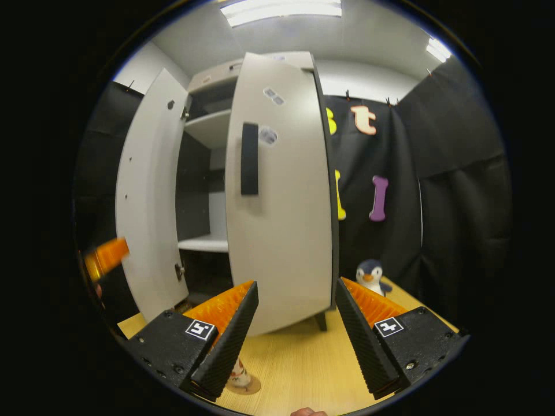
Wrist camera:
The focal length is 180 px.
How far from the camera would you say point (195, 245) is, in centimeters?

Maybe 50.9cm.

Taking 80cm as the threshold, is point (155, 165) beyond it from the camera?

No

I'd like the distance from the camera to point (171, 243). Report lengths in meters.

Maybe 0.492m.

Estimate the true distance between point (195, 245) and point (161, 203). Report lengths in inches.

~7.5in

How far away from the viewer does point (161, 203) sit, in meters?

The camera is 0.455m from point (161, 203).

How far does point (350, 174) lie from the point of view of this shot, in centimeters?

Approximately 89.4cm.

